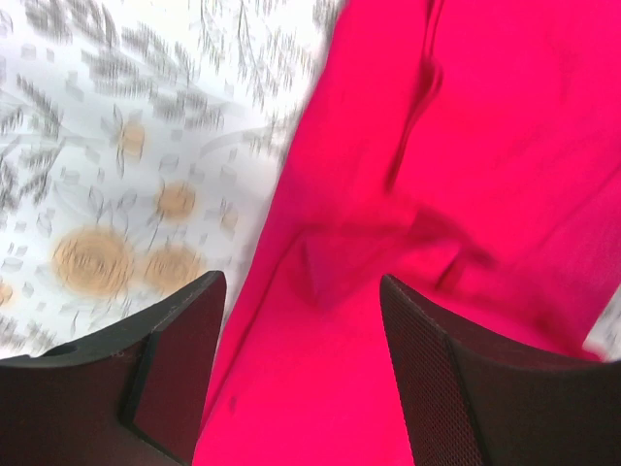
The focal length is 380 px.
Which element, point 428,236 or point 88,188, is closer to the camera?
point 88,188

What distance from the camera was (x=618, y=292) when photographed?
27.0cm

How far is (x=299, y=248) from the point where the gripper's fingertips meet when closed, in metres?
0.07

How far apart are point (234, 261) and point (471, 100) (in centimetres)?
16.1

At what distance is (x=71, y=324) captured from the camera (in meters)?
0.21

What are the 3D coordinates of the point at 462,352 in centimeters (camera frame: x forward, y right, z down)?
(7.4, 3.1, 2.3)

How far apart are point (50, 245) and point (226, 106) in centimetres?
11.7

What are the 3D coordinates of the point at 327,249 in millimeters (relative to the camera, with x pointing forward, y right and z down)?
(214, 14, 7)

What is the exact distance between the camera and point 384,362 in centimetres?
23.5

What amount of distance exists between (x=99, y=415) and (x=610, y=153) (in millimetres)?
300

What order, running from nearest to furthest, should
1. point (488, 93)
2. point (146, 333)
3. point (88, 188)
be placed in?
point (146, 333) < point (88, 188) < point (488, 93)

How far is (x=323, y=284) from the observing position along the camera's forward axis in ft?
0.70

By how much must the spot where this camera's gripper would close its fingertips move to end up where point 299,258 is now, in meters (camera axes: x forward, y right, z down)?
(0.065, -0.001, -0.006)

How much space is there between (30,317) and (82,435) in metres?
0.18

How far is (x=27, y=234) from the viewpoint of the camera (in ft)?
0.64

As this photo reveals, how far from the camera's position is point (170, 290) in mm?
214

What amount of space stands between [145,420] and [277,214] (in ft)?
0.47

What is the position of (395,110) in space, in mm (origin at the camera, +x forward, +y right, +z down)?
(208, 51, -69)

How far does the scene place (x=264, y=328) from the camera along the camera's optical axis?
22.0 cm

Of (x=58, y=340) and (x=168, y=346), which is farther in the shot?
(x=58, y=340)

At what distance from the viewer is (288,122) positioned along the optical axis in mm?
203

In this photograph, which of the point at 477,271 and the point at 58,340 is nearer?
the point at 58,340

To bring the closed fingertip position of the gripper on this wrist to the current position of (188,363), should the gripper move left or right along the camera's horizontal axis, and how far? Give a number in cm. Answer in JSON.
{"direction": "left", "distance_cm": 3.1}

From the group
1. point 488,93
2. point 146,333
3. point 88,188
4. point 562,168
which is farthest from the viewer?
point 562,168

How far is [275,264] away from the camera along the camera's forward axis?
215 mm

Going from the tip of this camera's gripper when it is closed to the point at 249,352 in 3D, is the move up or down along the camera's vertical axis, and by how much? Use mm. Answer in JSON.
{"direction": "down", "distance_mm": 50}

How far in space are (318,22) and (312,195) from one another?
89mm
